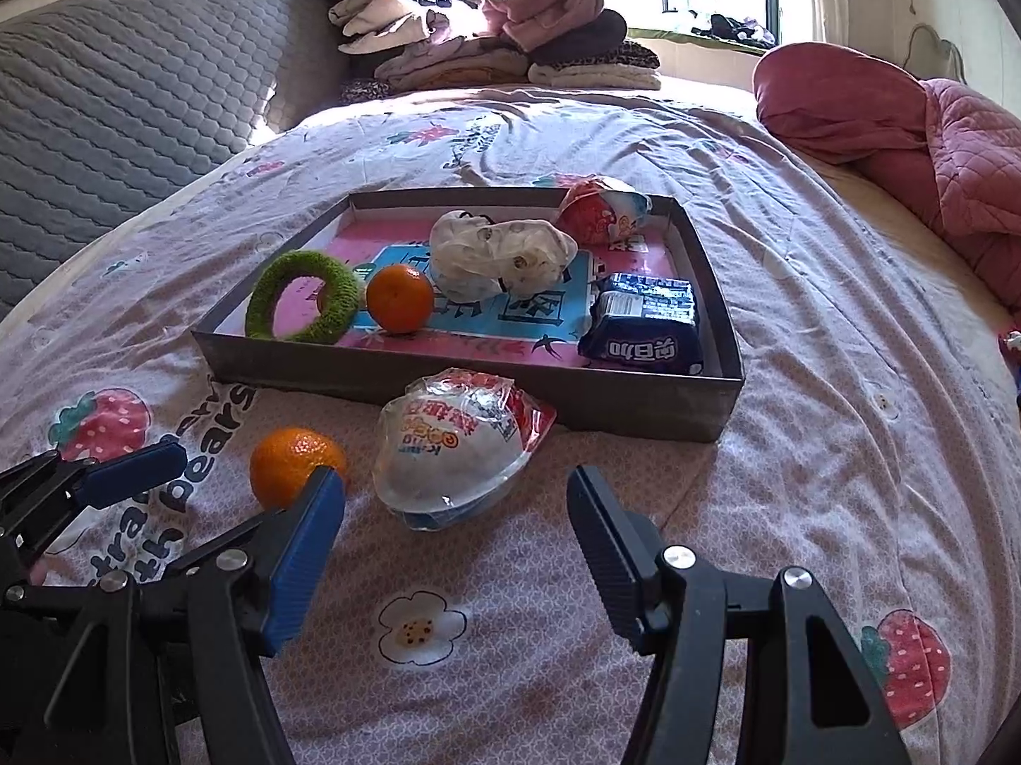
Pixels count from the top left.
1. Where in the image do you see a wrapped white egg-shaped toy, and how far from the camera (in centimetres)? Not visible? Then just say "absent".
(446,456), 12.7 centimeters
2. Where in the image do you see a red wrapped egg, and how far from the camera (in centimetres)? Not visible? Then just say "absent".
(601,213), 27.7 centimeters
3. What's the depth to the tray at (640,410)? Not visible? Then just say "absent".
approximately 17.2 centimeters
